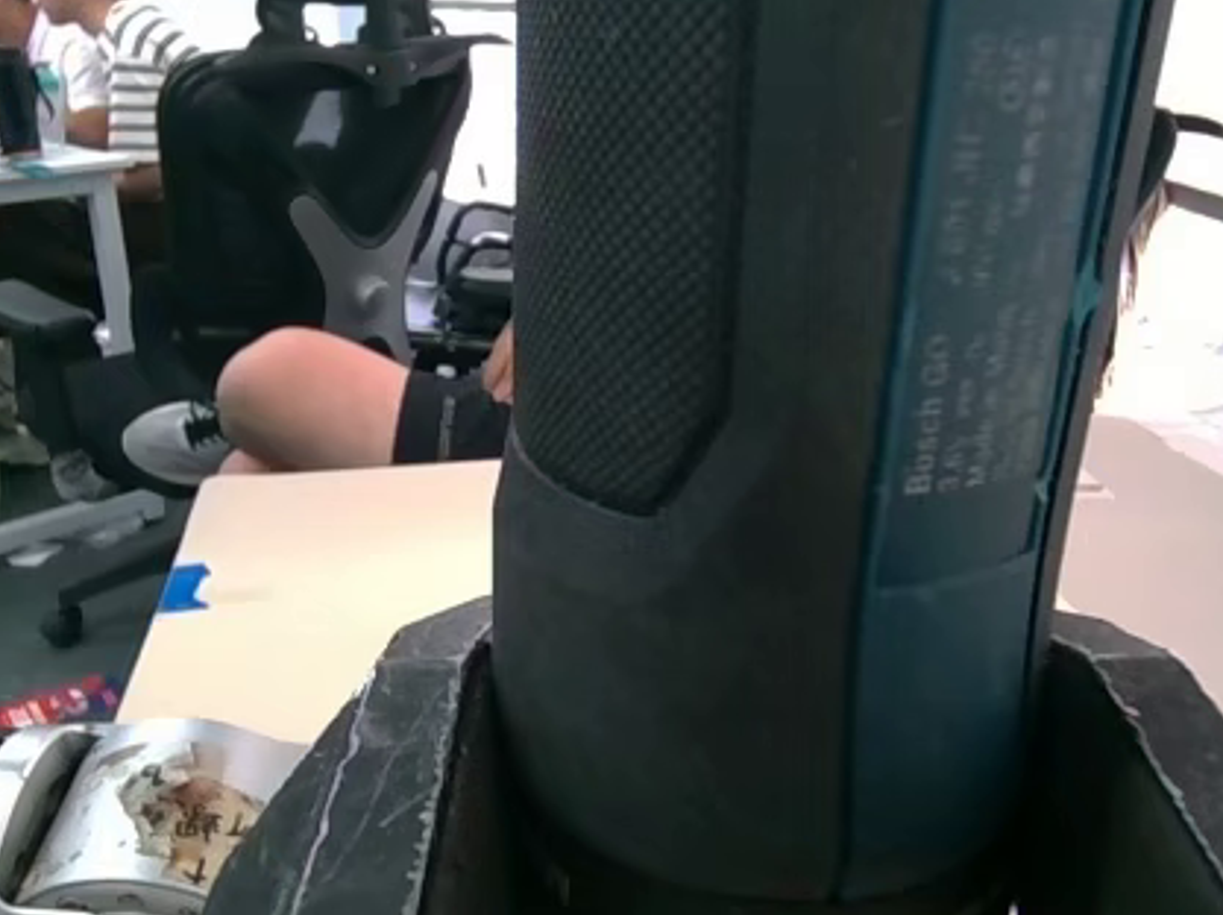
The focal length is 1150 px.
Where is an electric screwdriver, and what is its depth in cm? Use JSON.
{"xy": [840, 45], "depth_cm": 5.3}
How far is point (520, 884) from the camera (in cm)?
7.9
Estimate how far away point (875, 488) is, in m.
0.058
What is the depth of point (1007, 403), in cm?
5.9
